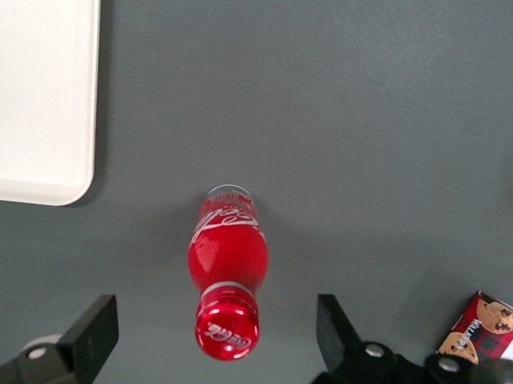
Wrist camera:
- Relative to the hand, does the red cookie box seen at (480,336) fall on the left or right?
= right
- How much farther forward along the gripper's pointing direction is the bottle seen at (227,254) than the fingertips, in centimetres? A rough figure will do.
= 3
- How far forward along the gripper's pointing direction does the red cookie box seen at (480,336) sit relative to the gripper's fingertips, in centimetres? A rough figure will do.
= 16
